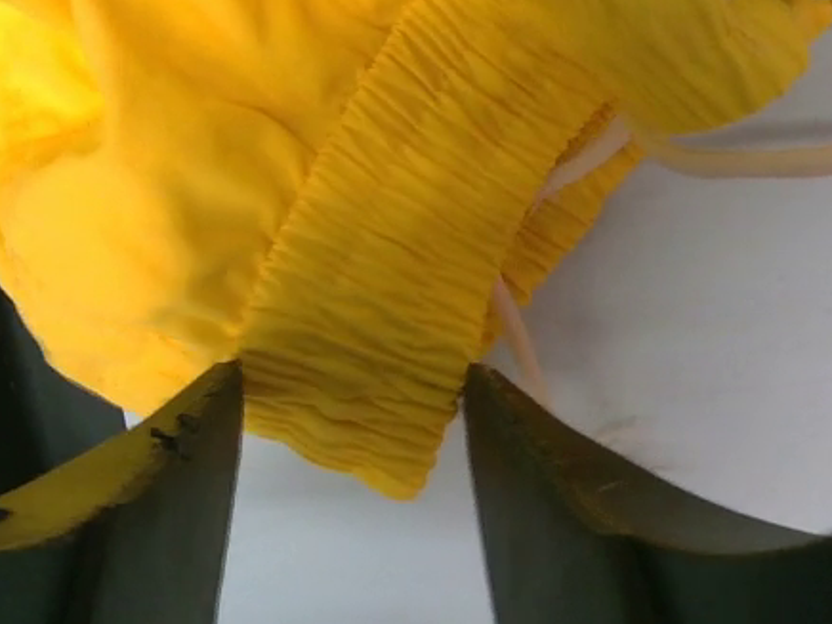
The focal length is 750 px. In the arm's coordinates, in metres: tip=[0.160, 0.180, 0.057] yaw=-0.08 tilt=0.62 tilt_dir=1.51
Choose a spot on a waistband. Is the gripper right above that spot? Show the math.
Waistband: pixel (388, 273)
Going straight down, the gripper lands at: (351, 379)
Error right in the image ≈ 0.007 m
Error up in the image ≈ 0.021 m
Image right, in the arm's axes = (cos(yaw), sin(yaw)) = (cos(-0.08), sin(-0.08)) = (0.997, -0.080)
Image up, in the arm's axes = (-sin(yaw), cos(yaw)) = (0.080, 0.997)
Move = error right × image right + error up × image up = 0.007 × (0.997, -0.080) + 0.021 × (0.080, 0.997) = (0.009, 0.020) m
New position = tip + move = (0.160, 0.180) + (0.009, 0.020) = (0.169, 0.200) m
Length of the move = √(0.009² + 0.020²) = 0.022 m
Lined up (within 0.02 m)? 0.022 ≥ 0.02, so no
